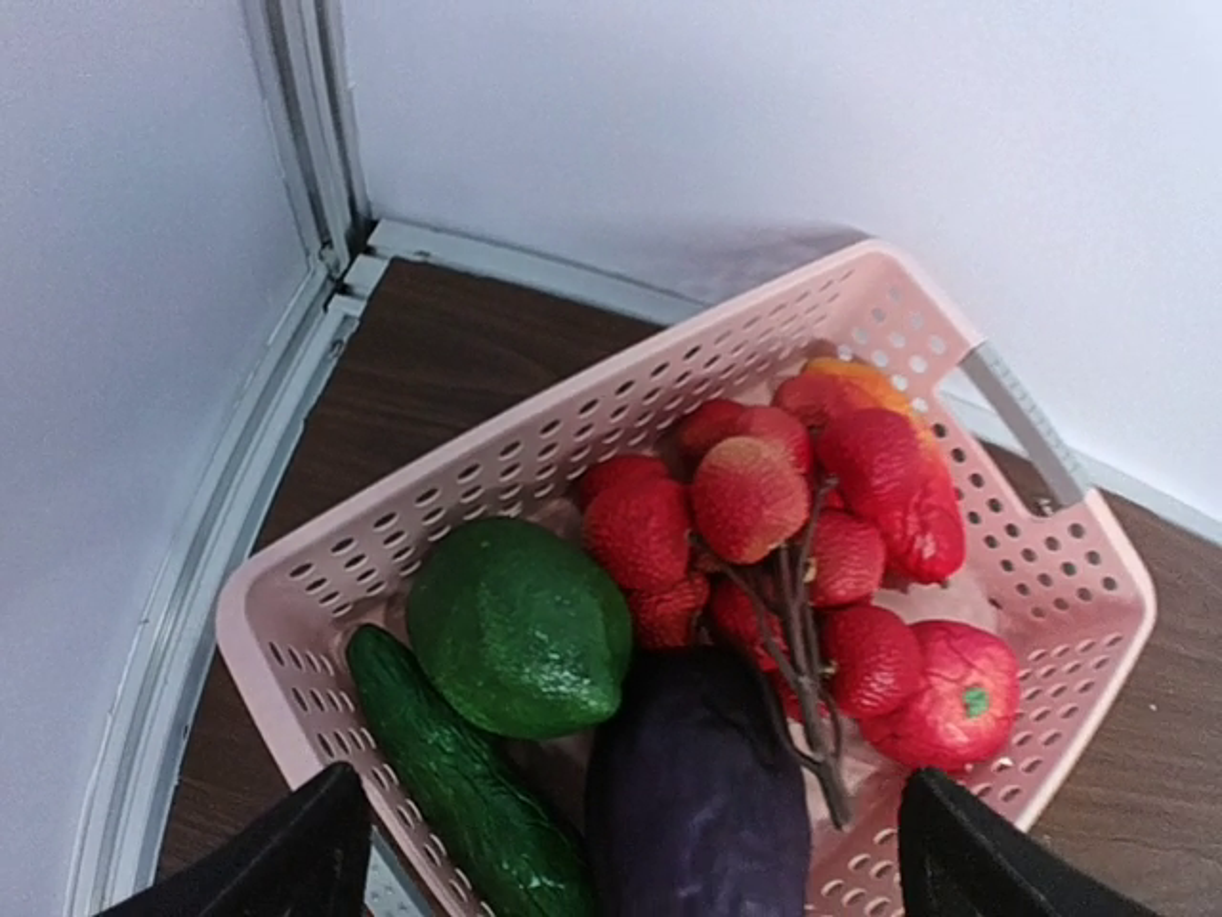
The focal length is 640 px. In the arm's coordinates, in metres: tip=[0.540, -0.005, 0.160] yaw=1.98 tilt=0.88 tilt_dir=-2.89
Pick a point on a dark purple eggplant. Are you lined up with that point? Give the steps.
Dark purple eggplant: pixel (697, 826)
Where the gripper would land if it went straight down: (560, 781)
Offset right in the picture: about 0.031 m
Offset up in the picture: about -0.010 m
Picture right, in the arm's axes = (cos(yaw), sin(yaw)) = (cos(1.98), sin(1.98)) = (-0.398, 0.917)
Picture up, in the arm's axes = (-sin(yaw), cos(yaw)) = (-0.917, -0.398)
Move = offset right * picture right + offset up * picture up = 0.031 * (-0.398, 0.917) + (-0.010) * (-0.917, -0.398) = (-0.003, 0.032) m
Target = tip + move = (0.540, -0.005) + (-0.003, 0.032) = (0.537, 0.027) m
Distance to move = sqrt((-0.003)^2 + 0.032^2) = 0.032 m
Lined up (within 0.02 m)? 0.032 >= 0.02, so no
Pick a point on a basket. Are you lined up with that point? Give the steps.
Basket: pixel (1058, 568)
Where the gripper would land if it went straight down: (560, 781)
Offset right in the picture: about 0.216 m
Offset up in the picture: about 0.078 m
Picture right, in the arm's axes = (cos(yaw), sin(yaw)) = (cos(1.98), sin(1.98)) = (-0.398, 0.917)
Picture up, in the arm's axes = (-sin(yaw), cos(yaw)) = (-0.917, -0.398)
Move = offset right * picture right + offset up * picture up = 0.216 * (-0.398, 0.917) + 0.078 * (-0.917, -0.398) = (-0.157, 0.167) m
Target = tip + move = (0.540, -0.005) + (-0.157, 0.167) = (0.383, 0.162) m
Distance to move = sqrt((-0.157)^2 + 0.167^2) = 0.229 m
Lined up (within 0.02 m)? 0.229 >= 0.02, so no
